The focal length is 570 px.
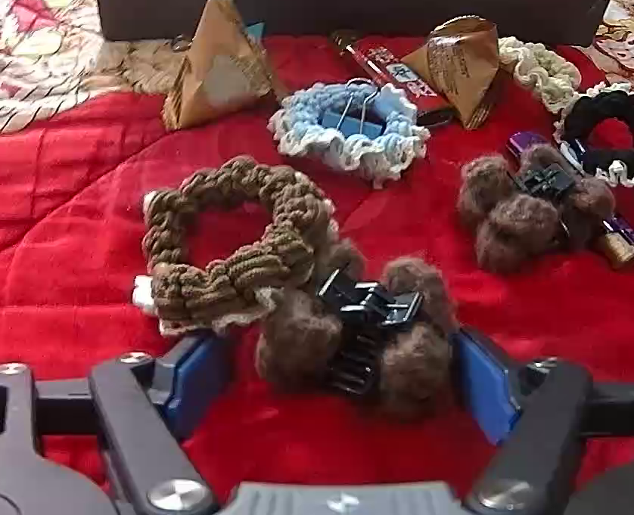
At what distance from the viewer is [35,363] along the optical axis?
156 millimetres

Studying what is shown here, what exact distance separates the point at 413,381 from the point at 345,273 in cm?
3.7

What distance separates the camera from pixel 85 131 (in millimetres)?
226

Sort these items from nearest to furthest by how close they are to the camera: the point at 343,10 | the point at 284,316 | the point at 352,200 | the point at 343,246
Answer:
the point at 284,316 < the point at 343,246 < the point at 352,200 < the point at 343,10

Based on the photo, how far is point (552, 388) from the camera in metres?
0.09

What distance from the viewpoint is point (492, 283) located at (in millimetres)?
194

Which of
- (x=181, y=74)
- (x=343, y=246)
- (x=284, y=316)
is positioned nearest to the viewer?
(x=284, y=316)

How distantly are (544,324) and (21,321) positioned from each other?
0.18 metres

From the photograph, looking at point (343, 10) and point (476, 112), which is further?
point (343, 10)

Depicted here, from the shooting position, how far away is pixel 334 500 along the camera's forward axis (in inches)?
2.51

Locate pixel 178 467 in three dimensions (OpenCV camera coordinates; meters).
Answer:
(-0.019, 0.029, 0.071)

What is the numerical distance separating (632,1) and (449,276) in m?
0.41

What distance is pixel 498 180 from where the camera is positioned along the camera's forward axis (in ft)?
0.64

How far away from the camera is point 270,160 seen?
0.739ft

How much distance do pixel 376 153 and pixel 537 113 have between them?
11.8 cm

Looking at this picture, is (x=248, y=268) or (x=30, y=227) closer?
(x=248, y=268)

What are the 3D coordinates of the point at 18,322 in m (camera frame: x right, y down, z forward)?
(-0.097, 0.023, 0.165)

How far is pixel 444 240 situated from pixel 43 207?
15.3 centimetres

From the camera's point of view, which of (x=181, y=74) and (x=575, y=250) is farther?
(x=181, y=74)

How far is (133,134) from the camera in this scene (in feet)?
0.75

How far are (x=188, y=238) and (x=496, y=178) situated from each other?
112mm

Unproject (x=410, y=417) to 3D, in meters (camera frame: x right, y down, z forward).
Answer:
(0.025, 0.044, 0.147)

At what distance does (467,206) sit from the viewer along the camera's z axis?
202 mm
